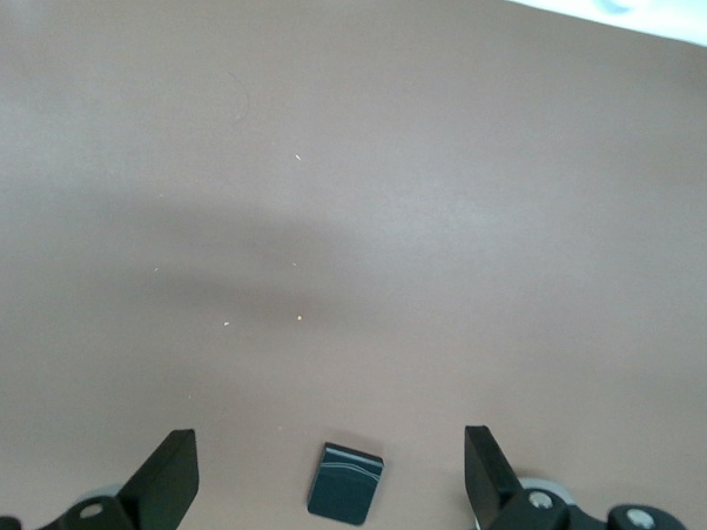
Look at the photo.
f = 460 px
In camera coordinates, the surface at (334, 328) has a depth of 518 mm.
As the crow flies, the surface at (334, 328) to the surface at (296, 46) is 309 mm.
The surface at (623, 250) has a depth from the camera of 507 mm.
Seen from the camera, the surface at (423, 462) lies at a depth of 536 mm.
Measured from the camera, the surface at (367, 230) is 505 mm away.
